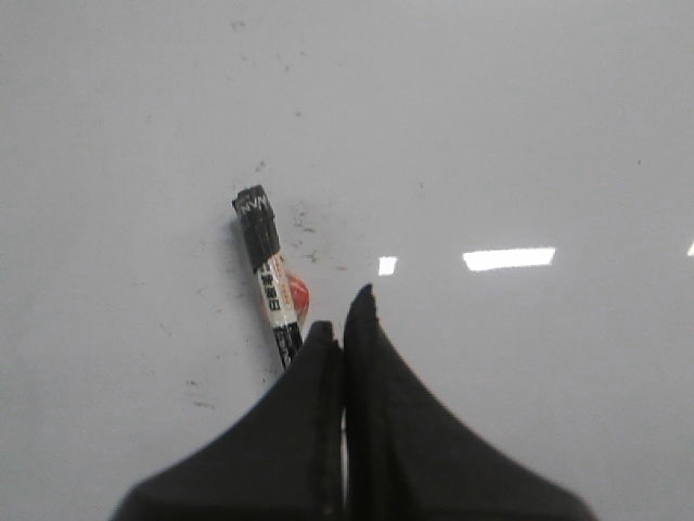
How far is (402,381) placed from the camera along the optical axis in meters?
0.093

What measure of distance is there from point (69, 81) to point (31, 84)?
0.080 feet

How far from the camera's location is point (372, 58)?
13.77 inches

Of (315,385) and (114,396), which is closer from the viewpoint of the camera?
(315,385)

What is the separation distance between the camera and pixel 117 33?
13.80 inches

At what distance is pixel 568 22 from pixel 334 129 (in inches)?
6.70

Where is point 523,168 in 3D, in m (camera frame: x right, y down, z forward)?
(0.112, -0.043, 0.340)

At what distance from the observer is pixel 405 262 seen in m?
0.331

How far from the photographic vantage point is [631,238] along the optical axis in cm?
33.1

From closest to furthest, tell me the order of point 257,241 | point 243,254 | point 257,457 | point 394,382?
1. point 257,457
2. point 394,382
3. point 257,241
4. point 243,254

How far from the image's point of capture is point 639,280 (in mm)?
327

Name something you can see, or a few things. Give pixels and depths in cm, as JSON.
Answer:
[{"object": "marker", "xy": [268, 277], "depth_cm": 30.0}]

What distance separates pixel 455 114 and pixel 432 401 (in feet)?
0.933

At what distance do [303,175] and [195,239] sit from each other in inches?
3.07

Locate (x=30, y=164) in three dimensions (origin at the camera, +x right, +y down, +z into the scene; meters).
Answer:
(-0.199, -0.045, 0.337)

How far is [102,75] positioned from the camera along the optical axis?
34.7 cm

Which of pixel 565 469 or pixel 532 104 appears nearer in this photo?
pixel 565 469

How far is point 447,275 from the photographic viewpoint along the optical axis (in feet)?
1.082
